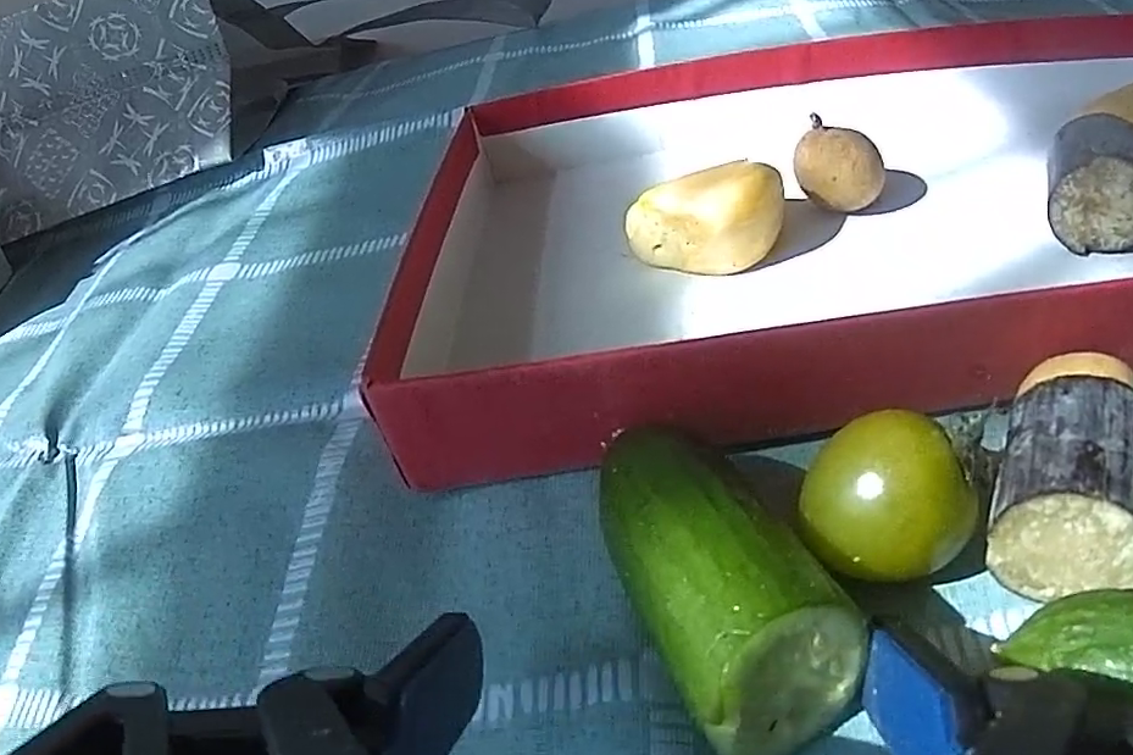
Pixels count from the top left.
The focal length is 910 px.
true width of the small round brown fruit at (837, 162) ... 3 centimetres
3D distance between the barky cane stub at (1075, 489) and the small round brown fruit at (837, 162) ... 15 centimetres
